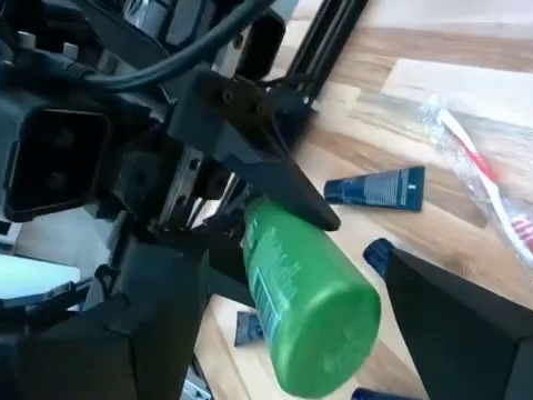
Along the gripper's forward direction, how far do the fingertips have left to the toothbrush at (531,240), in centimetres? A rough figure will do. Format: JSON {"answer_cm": 14}
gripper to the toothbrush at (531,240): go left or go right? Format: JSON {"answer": "right"}
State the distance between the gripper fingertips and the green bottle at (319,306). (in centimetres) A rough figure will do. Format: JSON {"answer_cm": 2}
